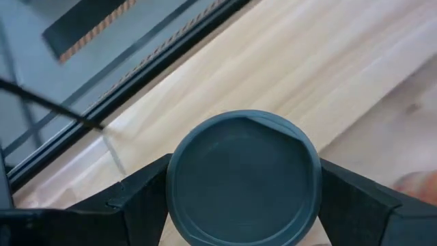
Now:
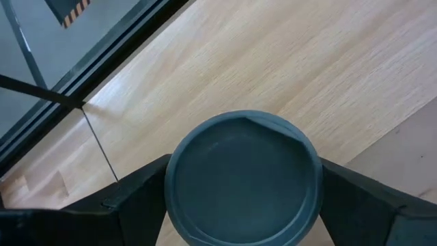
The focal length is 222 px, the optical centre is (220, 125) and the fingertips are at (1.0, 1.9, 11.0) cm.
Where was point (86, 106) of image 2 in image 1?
[104, 130]
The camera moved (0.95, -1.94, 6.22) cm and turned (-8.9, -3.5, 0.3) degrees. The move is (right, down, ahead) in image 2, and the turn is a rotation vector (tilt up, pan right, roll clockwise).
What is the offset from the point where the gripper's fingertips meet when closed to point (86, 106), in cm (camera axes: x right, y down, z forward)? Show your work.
Match in image 1: (104, 130)
Lens distortion: small
Without the rotation = (104, 130) rotated by (8.9, 3.5, -0.3) degrees = (120, 96)
Disparity in x = 120 - 86 = 34 px
Pixels from centre = 120 - 220 = -100 px
Depth = (focal length × move right - pixels from centre × move ahead) / disparity = (222 × 0.95 - (-100) × 6.22) / 34 = (210.9 - (-622)) / 34 = 832.9 / 34 = 24.5 cm
Right of the camera ≈ -15.0 cm
Down from the camera ≈ -2.0 cm
Offset = (right, down, depth) - fingertips = (-15.0, -2.0, 24.5) - (1.0, 1.9, 11.0) = (-16.0, -3.9, 13.5) cm
If I closed now, would that point be between the fingertips? no
